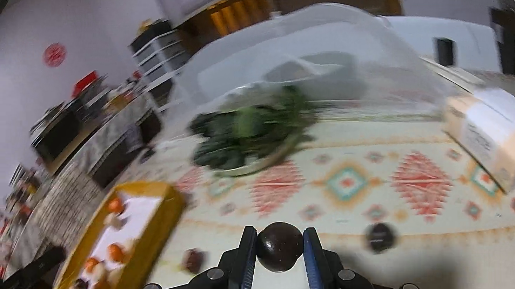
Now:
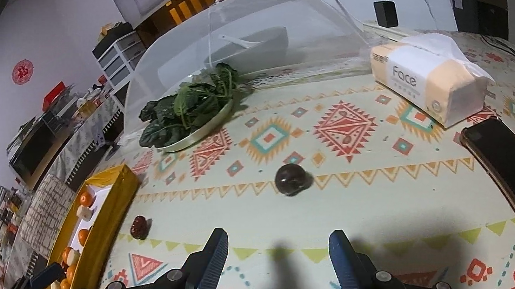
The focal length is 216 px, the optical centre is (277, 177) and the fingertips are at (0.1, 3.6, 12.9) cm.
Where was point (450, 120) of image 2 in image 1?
[511, 187]
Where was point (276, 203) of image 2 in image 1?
[361, 260]
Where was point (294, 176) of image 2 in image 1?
[388, 236]
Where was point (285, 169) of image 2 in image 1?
[382, 229]
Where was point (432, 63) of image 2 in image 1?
[505, 130]
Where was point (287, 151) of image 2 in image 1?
[368, 202]
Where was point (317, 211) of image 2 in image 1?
[402, 271]
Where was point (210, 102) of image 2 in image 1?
[279, 131]
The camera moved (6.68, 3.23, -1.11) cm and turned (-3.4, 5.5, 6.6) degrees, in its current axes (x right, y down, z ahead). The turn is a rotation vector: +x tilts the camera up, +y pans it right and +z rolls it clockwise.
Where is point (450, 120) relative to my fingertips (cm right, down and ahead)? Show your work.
In image 1: (511, 187)
Lens distortion: too large to triangulate
Estimated depth ≈ 16.3 cm
Right of the camera ≈ 17.8 cm
Down from the camera ≈ -5.9 cm
From the fingertips = (right, down, depth) − fingertips = (17.8, -5.9, 16.3) − (0.1, 3.6, 12.9) = (17.7, -9.5, 3.4) cm
If I closed now, would that point be between the fingertips? no
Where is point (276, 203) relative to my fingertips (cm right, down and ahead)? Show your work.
In image 1: (361, 260)
Lens distortion: too large to triangulate
Estimated depth ≈ 19.5 cm
Right of the camera = (x − centre x) × depth ÷ focal length = (276 − 277) × 19.5 ÷ 216 = -0.1 cm
Down from the camera = (y − centre y) × depth ÷ focal length = (203 − 177) × 19.5 ÷ 216 = 2.3 cm
From the fingertips = (right, down, depth) − fingertips = (-0.1, 2.3, 19.5) − (0.1, 3.6, 12.9) = (-0.2, -1.3, 6.6) cm
If I closed now, would that point be between the fingertips? no
